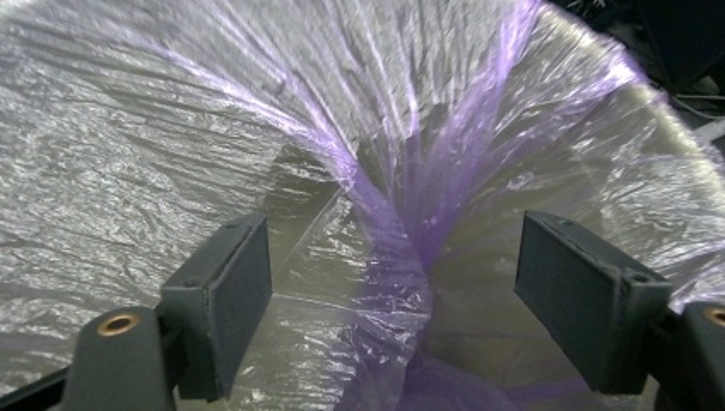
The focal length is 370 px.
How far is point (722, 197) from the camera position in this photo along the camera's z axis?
0.102 metres

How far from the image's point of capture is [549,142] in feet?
0.454

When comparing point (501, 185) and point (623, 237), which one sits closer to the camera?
point (623, 237)

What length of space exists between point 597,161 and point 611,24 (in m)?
1.999

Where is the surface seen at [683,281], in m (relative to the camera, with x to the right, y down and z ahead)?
(0.086, 0.020, 0.099)

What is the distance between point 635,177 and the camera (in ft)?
0.382

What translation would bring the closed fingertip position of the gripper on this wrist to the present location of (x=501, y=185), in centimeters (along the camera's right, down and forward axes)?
(4.8, -1.5, 3.9)

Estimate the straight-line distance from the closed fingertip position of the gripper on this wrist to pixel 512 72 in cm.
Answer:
8.0

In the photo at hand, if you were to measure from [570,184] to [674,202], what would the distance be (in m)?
0.033

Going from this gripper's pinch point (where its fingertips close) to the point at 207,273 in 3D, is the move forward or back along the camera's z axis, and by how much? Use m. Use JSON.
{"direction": "back", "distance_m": 0.044}

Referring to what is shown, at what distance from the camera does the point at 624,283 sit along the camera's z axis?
0.065m

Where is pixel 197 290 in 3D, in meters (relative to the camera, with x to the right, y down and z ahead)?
(-0.028, 0.014, 0.063)

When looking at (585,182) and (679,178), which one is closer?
(679,178)

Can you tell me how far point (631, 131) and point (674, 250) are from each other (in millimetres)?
40

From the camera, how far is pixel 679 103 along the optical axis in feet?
4.868

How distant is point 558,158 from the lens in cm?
13.8

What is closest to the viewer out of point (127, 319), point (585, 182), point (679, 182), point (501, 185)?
point (127, 319)

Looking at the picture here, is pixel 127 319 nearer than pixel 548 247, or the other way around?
pixel 127 319

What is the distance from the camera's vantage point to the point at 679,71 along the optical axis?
1.338 m

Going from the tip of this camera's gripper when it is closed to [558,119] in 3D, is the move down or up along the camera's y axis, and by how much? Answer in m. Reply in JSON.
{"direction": "up", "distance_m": 0.038}

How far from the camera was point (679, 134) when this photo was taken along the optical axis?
0.112 m

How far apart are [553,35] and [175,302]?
0.145 meters

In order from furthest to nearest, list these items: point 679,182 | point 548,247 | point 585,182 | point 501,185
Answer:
point 501,185 → point 585,182 → point 679,182 → point 548,247

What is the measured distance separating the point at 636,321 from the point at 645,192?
6.7 centimetres

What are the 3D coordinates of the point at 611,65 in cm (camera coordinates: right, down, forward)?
(8.4, -4.7, 12.4)

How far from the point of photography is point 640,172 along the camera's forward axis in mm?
115
